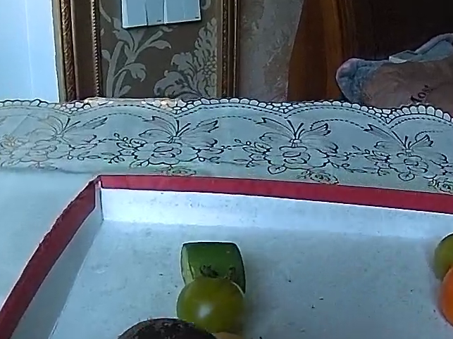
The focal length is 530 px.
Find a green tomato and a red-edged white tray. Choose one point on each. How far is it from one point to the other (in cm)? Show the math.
Green tomato: at (212, 305), depth ~ 24.5 cm
Red-edged white tray: at (341, 286), depth ~ 29.8 cm
Offset across the image ~ 8.2 cm
Depth offset = 29.8 - 24.5 = 5.3 cm
Straight-line distance = sqrt(offset across the image**2 + depth offset**2) = sqrt(8.2**2 + 5.3**2) = 9.8 cm
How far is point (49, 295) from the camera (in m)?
0.28
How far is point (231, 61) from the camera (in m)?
1.04
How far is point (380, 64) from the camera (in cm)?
113.6
